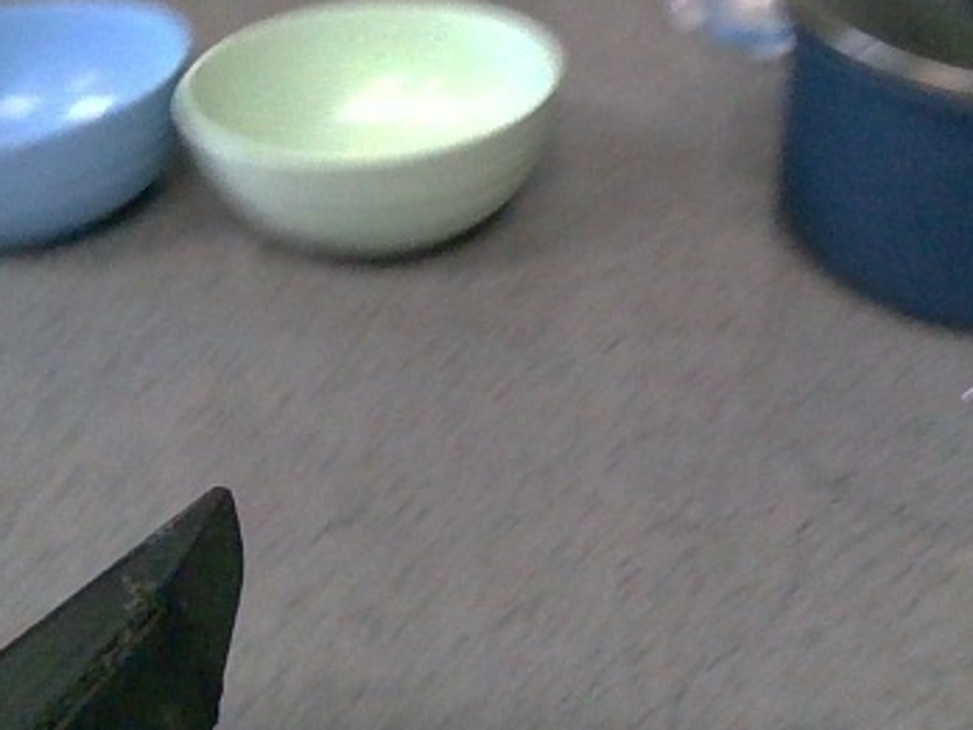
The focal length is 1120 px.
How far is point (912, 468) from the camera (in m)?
0.310
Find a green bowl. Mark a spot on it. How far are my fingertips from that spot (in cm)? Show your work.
Where the fingertips would meet: pixel (669, 521), depth ≈ 10.0 cm
Green bowl: pixel (362, 130), depth ≈ 45.6 cm
Ahead = object depth − fingertip depth = 45.6 − 10.0 = 35.6 cm
Right of the fingertips ≈ -9.8 cm
Down from the fingertips ≈ -8.0 cm
Total distance = √(ahead² + right² + down²) = √(35.6² + (-9.8)² + (-8.0)²) = 37.8 cm
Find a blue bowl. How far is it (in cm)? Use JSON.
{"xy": [43, 138], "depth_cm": 36.3}
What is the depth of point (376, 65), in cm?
45.7
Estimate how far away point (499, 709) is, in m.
0.249
